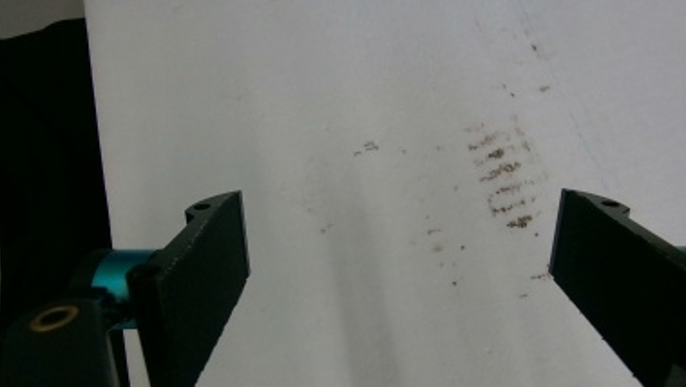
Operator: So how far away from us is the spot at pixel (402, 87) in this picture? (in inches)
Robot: approx. 10.1 inches
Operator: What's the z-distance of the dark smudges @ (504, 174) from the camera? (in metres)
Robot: approx. 0.243 metres
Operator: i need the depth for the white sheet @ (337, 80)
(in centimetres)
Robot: approx. 25.7 centimetres
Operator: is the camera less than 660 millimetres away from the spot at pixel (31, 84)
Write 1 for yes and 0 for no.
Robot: 1
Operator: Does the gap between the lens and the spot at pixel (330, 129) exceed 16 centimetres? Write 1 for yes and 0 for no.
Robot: 1
